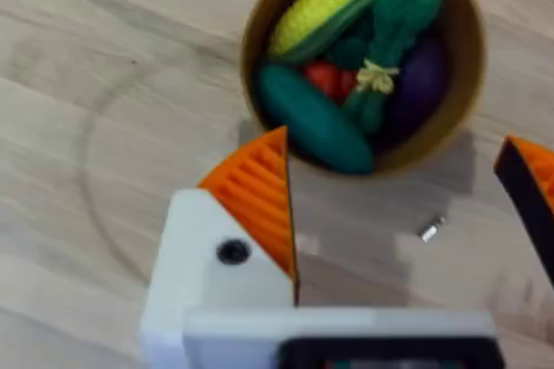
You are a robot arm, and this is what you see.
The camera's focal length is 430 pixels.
physical length of the dark green vegetable: 9.5 cm
the dark green vegetable width across: 3.6 cm
the bucket seen at (x=460, y=82) → the small screw seen at (x=432, y=229) length: 13.1 cm
camera proximity the bucket vs the small screw: The bucket
distance from camera to the dark green vegetable: 28.0 cm
